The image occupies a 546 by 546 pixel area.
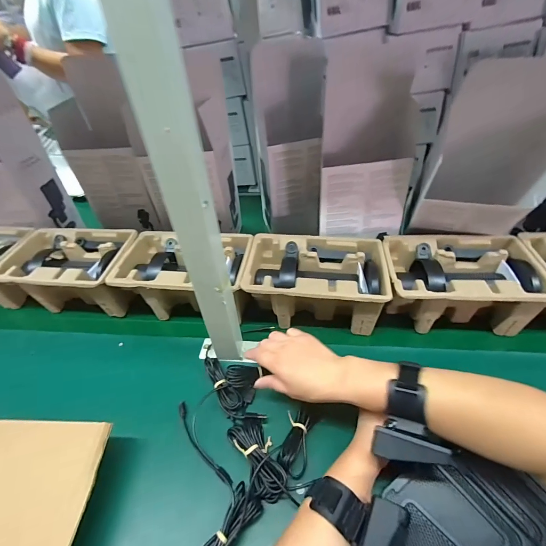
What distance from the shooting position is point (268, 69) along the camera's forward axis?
581 millimetres

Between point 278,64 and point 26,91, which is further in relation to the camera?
point 26,91

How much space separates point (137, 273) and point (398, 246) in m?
0.450

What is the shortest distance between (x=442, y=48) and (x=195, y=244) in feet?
2.346

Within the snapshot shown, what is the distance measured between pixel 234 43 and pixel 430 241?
0.601m

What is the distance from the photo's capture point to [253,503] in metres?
0.346

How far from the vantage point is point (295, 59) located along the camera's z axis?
580 mm

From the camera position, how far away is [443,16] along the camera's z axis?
611mm

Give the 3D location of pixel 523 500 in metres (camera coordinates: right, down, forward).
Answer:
(0.260, 0.237, 0.319)

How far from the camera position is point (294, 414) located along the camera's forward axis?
1.359 ft

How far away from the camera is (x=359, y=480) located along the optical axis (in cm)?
32.3

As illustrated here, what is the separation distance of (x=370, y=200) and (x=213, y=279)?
12.45 inches

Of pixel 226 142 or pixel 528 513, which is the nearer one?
pixel 528 513

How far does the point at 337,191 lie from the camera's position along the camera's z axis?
52.1 cm

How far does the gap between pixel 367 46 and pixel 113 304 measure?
0.754 meters

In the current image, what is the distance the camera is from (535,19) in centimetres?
62.6

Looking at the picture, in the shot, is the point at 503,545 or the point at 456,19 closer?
the point at 503,545

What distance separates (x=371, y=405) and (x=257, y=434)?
0.160 metres

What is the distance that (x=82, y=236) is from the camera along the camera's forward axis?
23.96 inches

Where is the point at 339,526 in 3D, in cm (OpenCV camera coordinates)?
(6.4, 24.1, 29.3)

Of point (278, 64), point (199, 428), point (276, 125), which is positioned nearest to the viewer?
point (199, 428)

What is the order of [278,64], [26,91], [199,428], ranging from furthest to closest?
[26,91] → [278,64] → [199,428]

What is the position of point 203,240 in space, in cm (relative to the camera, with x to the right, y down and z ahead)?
(-7.5, -3.5, 33.2)
